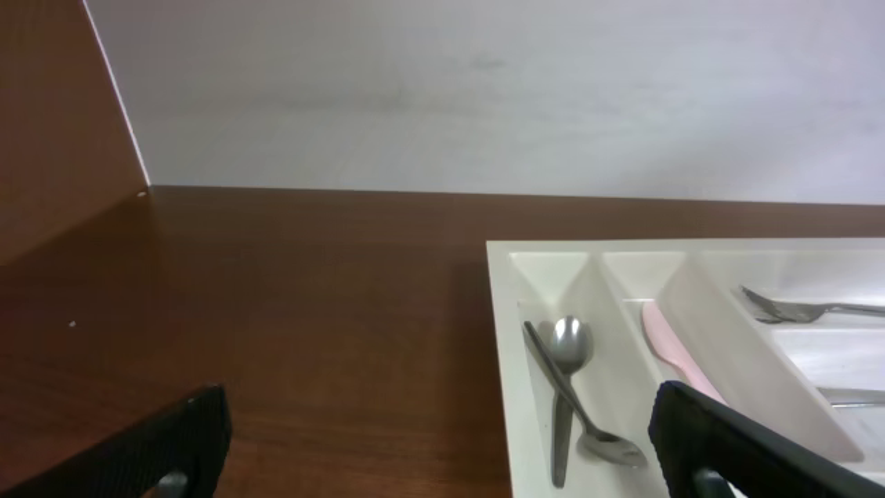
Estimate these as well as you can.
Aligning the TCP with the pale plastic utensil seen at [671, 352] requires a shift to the right.
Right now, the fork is 16.2 in from the gripper tips.
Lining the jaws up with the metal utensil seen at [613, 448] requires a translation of 4.1 in to the right and 6.3 in down.
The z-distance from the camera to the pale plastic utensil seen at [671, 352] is 13.5 in.
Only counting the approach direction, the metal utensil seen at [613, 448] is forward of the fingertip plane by 4.8 in.
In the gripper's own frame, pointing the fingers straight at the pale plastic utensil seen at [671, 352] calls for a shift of 6.9 in to the right and 5.9 in down.
